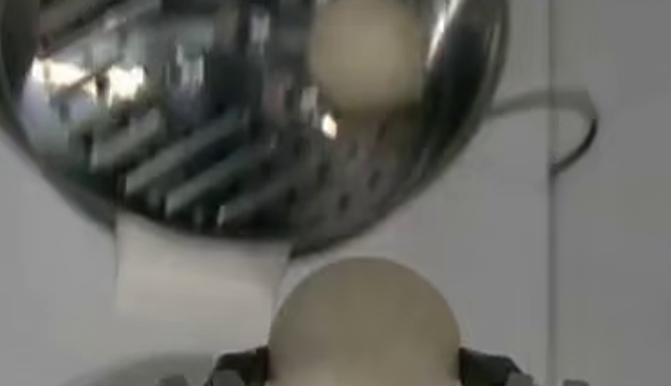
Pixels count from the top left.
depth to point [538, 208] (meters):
0.596
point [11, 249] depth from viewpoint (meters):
0.484
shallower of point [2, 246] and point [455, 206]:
point [2, 246]
